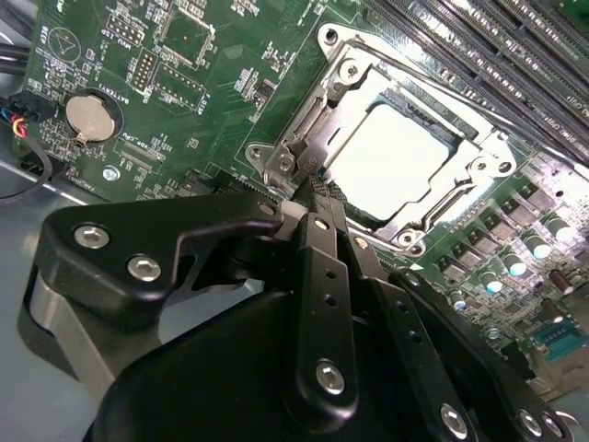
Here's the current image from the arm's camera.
[request] Give the depth of the surface at (21, 147) relative to the camera.
[reply] 16.4 centimeters
[request] If I'm looking through this camera, how far away is the round coin battery at (92, 119)?
[reply] 15.0 centimeters
[request] Can you estimate how far the round coin battery at (92, 119) is from the surface at (368, 132)?
[reply] 11.3 centimeters
[request] Give me the range from the camera to the surface at (459, 218).
[reply] 17.4 centimeters
[request] Which one is more in the foreground, the surface at (62, 308) or the cpu cover at (488, 169)?
[reply] the surface at (62, 308)
[request] If I'm looking through this camera, how far away is the surface at (467, 109)?
[reply] 14.5 centimeters
[request] What's the depth to the surface at (368, 132)?
[reply] 14.6 centimeters
